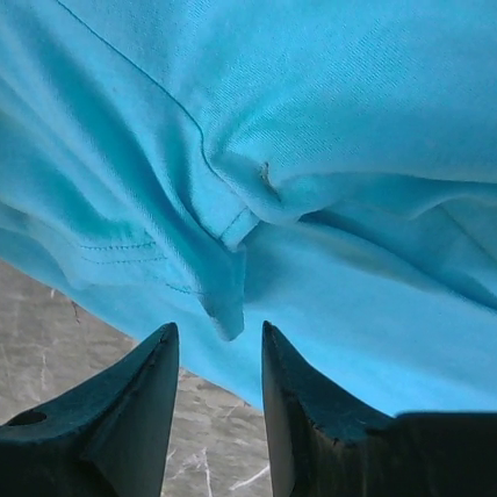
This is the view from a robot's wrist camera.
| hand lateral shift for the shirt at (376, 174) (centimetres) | 4.8 right |
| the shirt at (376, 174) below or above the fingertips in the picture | above |
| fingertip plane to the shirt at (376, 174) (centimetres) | 3.1 |
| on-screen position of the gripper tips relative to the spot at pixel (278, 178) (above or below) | below |
